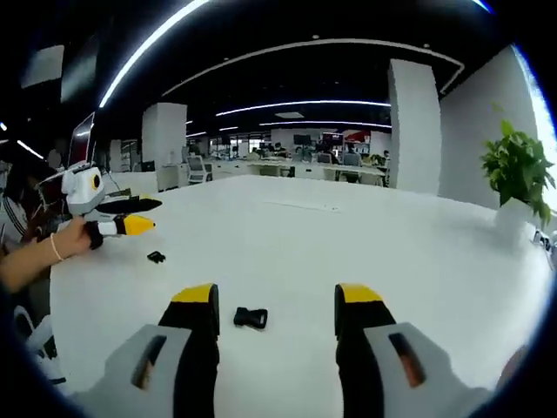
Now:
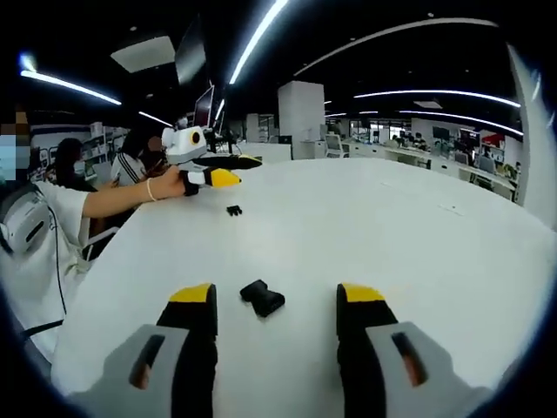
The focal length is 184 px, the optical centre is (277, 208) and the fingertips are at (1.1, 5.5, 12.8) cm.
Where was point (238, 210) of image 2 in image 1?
[160, 256]
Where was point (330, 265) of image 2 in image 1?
[269, 286]
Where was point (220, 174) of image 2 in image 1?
[133, 221]
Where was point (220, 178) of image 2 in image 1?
[134, 226]
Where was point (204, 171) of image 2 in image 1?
[114, 219]
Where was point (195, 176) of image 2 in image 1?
[105, 226]
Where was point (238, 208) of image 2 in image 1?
[159, 254]
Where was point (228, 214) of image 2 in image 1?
[153, 262]
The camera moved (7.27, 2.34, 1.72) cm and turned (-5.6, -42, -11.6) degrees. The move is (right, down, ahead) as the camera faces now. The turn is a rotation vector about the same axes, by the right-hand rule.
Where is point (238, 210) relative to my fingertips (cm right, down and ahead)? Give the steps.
Same point in image 1: (160, 256)
Lens distortion: too large to triangulate
Depth ≈ 28.3 cm
Right of the camera = (x - centre x) · depth / focal length = (238 - 277) · 28.3 / 184 = -6.0 cm
Down from the camera = (y - centre y) · depth / focal length = (210 - 208) · 28.3 / 184 = 0.3 cm
Offset = (right, down, depth) - fingertips = (-6.0, 0.3, 28.3) - (1.1, 5.5, 12.8) = (-7.1, -5.2, 15.5) cm
Between the fingers? no
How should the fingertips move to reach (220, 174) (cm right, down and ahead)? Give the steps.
Same point in image 1: (133, 221)
Lens distortion: too large to triangulate
Depth ≈ 29.1 cm
Right of the camera ≈ -9.5 cm
Down from the camera ≈ -5.5 cm
Offset = (right, down, depth) - fingertips = (-9.5, -5.5, 29.1) - (1.1, 5.5, 12.8) = (-10.6, -11.0, 16.3) cm
Between the fingers? no
